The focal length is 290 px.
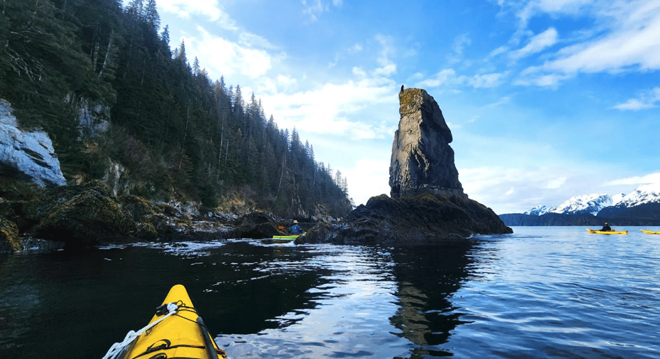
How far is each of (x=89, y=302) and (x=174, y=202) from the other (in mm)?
32613

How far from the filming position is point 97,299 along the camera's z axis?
667cm

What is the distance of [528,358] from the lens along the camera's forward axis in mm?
3857

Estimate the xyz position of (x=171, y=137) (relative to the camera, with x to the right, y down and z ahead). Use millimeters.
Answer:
(-22936, -6120, 42281)

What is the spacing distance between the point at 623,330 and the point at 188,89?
6293cm

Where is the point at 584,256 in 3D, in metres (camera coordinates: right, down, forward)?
(13.87, 4.21, 15.91)

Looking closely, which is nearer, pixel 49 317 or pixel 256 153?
pixel 49 317

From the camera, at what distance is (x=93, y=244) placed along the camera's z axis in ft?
60.5

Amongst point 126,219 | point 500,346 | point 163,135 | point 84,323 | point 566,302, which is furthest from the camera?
point 163,135

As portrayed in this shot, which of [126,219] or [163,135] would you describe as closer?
[126,219]

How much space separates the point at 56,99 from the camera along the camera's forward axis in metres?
20.7

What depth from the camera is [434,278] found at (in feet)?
31.7

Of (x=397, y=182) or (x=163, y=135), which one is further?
(x=397, y=182)

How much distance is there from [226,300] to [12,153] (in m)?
17.0

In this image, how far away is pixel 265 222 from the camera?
32.1 metres

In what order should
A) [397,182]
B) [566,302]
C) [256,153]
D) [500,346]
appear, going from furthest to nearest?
[256,153], [397,182], [566,302], [500,346]

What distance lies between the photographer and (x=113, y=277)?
9.12 metres

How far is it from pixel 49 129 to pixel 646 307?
28725mm

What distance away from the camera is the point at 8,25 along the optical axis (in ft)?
59.7

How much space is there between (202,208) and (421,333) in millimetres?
41746

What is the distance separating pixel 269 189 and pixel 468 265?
203 feet

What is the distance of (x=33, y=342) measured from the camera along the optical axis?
4.26m

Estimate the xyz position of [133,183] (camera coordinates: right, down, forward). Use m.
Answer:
(-20.49, 0.39, 30.39)
